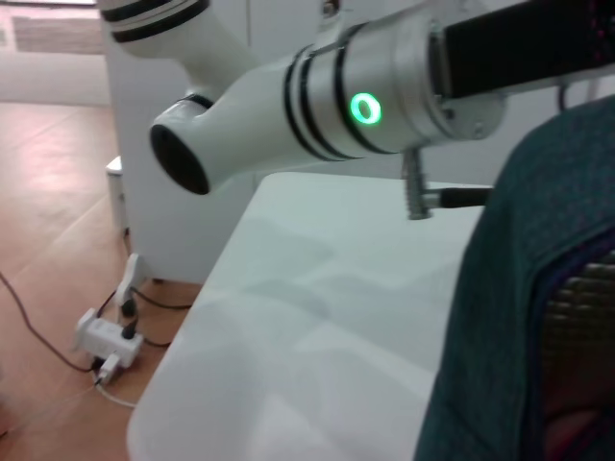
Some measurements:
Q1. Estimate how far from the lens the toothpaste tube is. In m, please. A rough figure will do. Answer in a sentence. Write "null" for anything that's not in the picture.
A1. null

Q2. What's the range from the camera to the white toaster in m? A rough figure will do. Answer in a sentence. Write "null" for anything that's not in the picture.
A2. null

